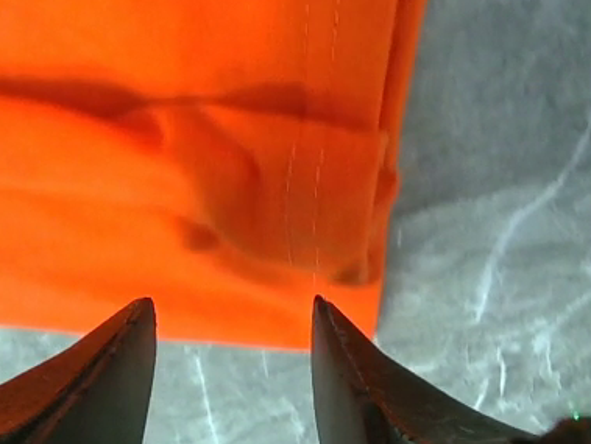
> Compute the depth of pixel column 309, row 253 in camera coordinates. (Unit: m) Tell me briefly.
The camera is separated from pixel column 309, row 253 by 0.159 meters.
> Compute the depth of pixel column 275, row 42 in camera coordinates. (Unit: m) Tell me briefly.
The camera is separated from pixel column 275, row 42 by 0.125 meters.
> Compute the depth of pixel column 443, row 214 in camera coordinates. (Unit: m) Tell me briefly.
The camera is separated from pixel column 443, row 214 by 0.159 meters.
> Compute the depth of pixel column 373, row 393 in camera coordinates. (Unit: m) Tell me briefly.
The camera is separated from pixel column 373, row 393 by 0.089 meters.
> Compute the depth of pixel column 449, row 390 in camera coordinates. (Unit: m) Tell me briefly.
The camera is separated from pixel column 449, row 390 by 0.215 meters.
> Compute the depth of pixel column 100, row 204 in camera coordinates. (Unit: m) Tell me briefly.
The camera is separated from pixel column 100, row 204 by 0.155 meters.
